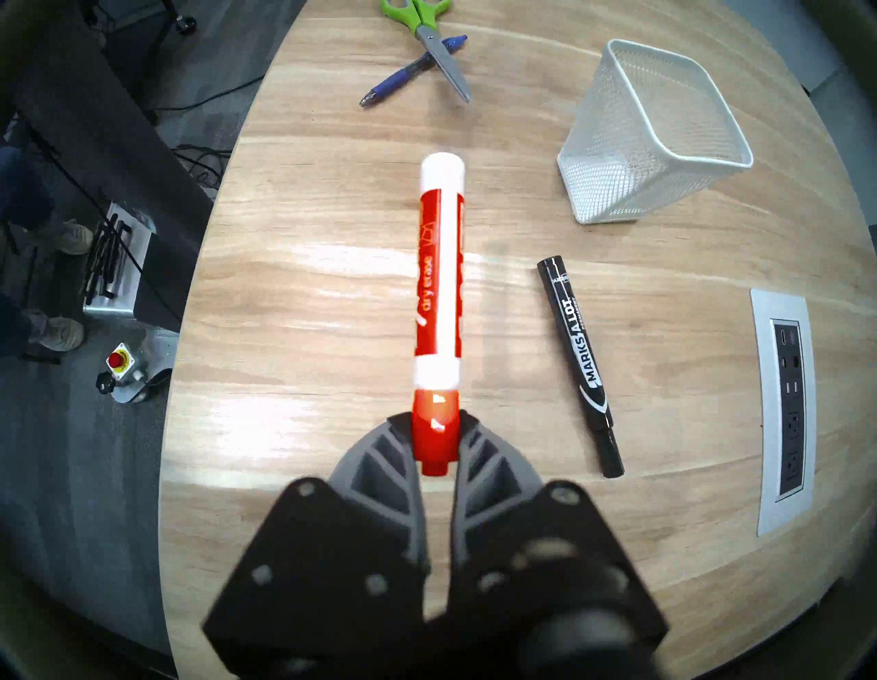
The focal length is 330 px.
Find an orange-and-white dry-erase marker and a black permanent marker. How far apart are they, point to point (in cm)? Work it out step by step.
Orange-and-white dry-erase marker: pixel (440, 279), depth ≈ 11.5 cm
Black permanent marker: pixel (577, 363), depth ≈ 23.0 cm
Offset across the image ≈ 10.7 cm
Depth offset = 23.0 - 11.5 = 11.5 cm
Distance = √(offset across the image² + depth offset²) = √(10.7² + 11.5²) = 15.7 cm
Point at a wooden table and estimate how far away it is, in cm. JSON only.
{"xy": [303, 227], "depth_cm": 24.0}
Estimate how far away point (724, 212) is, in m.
0.297
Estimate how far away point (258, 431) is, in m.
0.211
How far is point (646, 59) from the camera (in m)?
0.185
